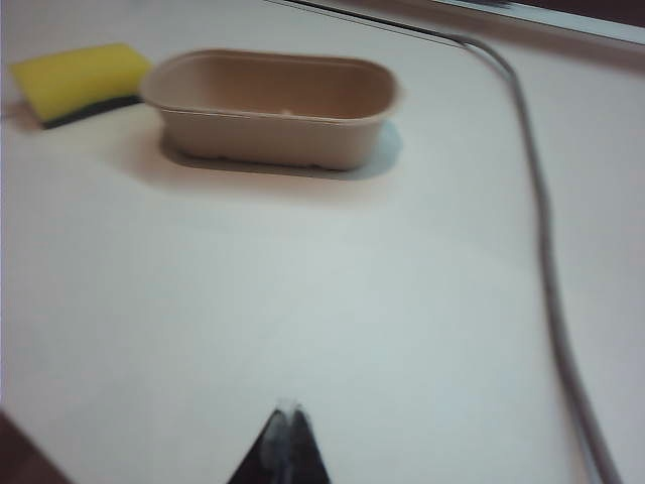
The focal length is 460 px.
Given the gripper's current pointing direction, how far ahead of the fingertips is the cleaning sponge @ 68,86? 31.6 cm
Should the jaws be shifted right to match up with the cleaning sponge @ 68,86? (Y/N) N
